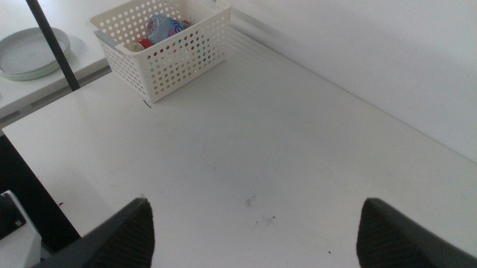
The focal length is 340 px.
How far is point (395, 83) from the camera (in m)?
0.691
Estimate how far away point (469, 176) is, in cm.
64.1
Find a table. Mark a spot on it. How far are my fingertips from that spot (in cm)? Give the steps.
Where the fingertips would meet: pixel (257, 223), depth ≈ 11.9 cm
Table: pixel (299, 149), depth ≈ 68.4 cm
Forward = object depth − fingertip depth = 68.4 − 11.9 = 56.5 cm
Right of the fingertips ≈ 11.7 cm
Down from the fingertips ≈ 0.0 cm
Total distance = √(forward² + right² + down²) = √(56.5² + 11.7² + 0.0²) = 57.7 cm
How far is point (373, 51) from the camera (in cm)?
68.8
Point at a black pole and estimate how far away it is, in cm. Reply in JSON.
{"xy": [55, 48], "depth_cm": 68.5}
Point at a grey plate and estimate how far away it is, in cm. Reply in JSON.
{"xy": [33, 51], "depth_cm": 85.0}
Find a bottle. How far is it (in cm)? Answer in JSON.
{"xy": [162, 27], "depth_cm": 77.7}
